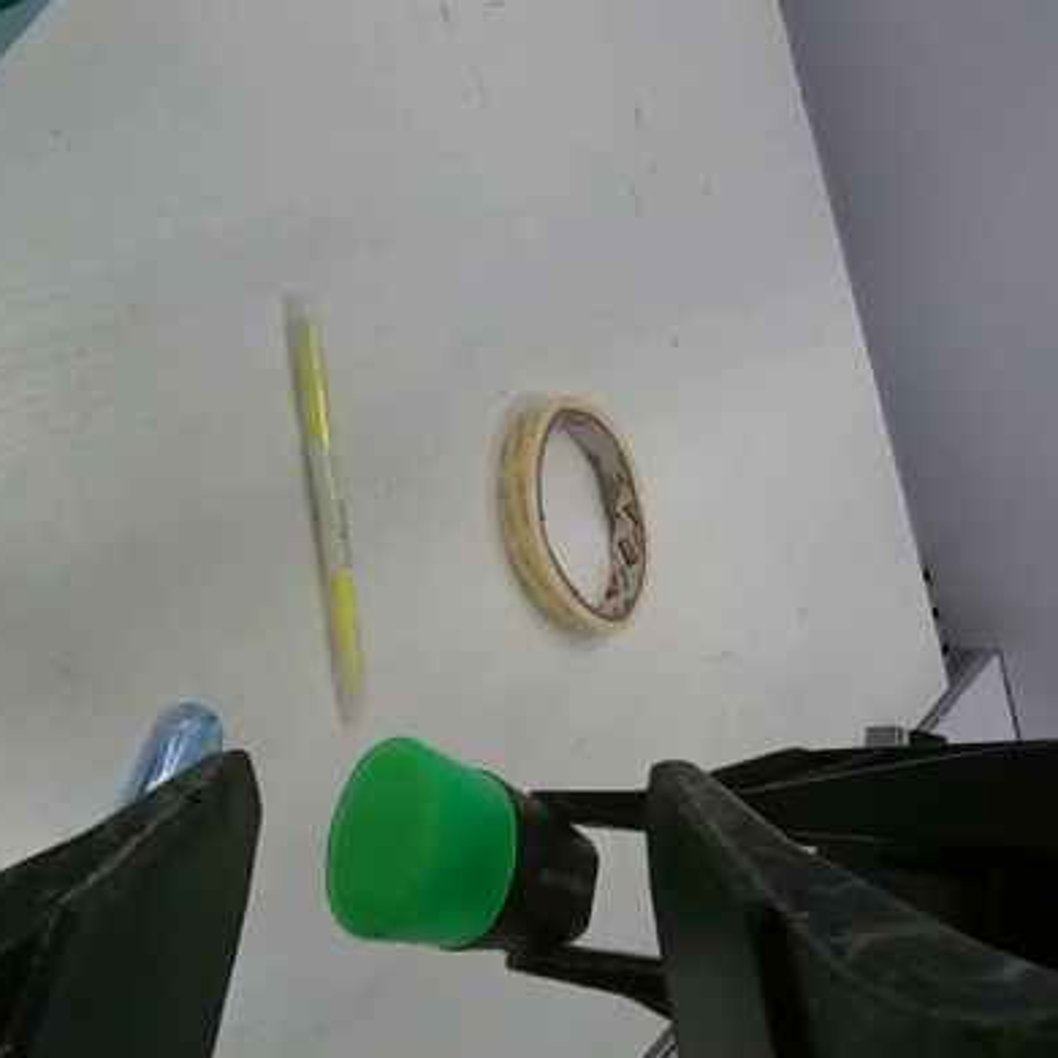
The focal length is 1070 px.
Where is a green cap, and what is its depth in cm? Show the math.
Pixel: (424, 828)
Edge pixels: (410, 943), (434, 752)
Size in the image = sqrt((434 - 410)**2 + (943 - 752)**2) = 193 px
Physical size ~ 2.7 cm
Distance from the camera = focal length * physical size / size in the image = 1070 * 2.7 / 193 = 15.0 cm
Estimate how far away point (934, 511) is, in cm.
75.6
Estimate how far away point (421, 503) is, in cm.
42.4
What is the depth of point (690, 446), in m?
0.543
